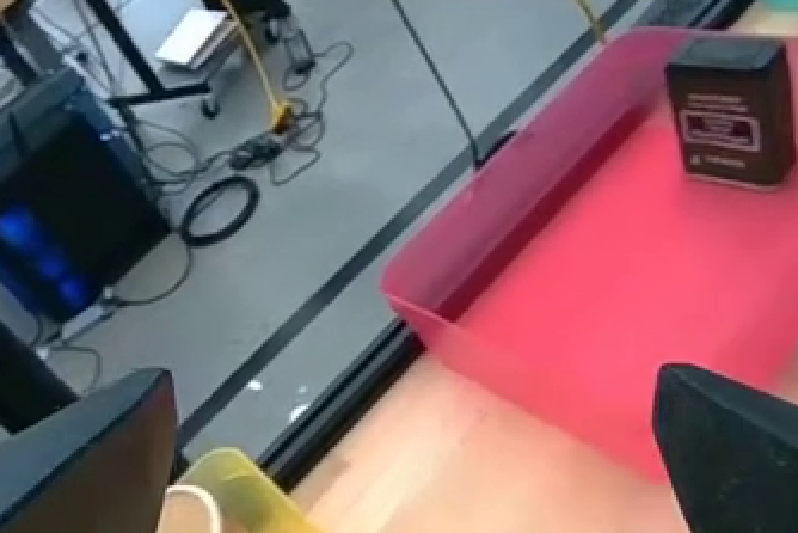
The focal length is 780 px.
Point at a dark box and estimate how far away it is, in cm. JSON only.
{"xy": [727, 72], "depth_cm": 40.9}
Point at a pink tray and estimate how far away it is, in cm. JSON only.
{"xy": [596, 268], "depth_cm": 45.8}
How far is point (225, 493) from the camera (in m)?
0.413
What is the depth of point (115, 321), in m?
2.322
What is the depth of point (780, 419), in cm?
8.4
